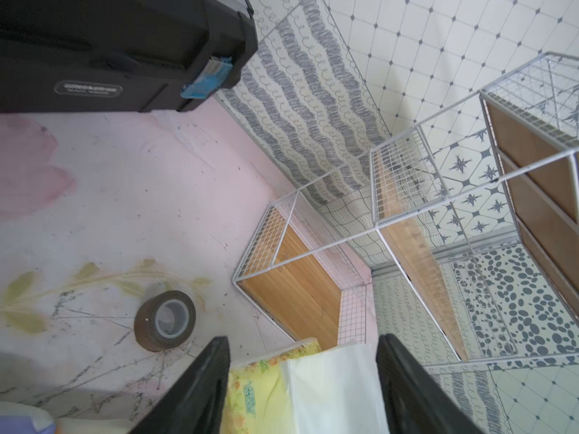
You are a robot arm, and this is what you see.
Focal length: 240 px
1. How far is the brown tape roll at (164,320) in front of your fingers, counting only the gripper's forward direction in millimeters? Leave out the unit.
123
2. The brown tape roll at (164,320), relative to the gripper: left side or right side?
left
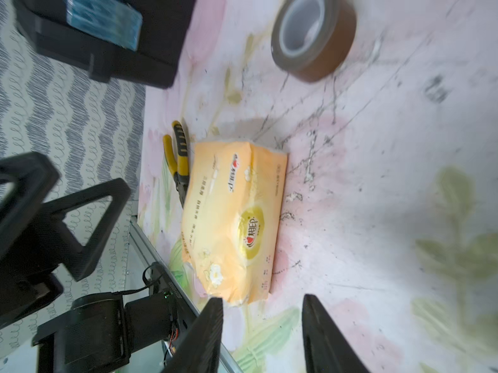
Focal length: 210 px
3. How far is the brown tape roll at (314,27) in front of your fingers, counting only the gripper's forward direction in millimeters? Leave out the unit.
108
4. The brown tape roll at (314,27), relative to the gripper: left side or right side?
right
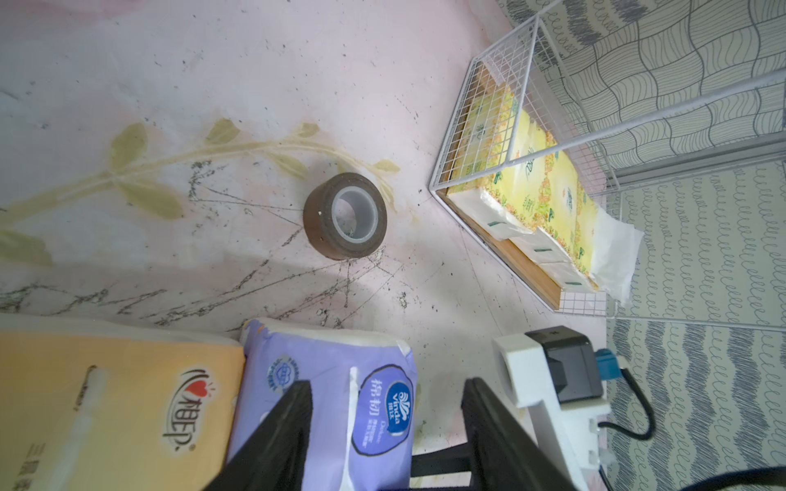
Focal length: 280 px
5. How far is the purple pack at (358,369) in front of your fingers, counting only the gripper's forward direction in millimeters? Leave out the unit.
40
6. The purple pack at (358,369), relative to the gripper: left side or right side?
left
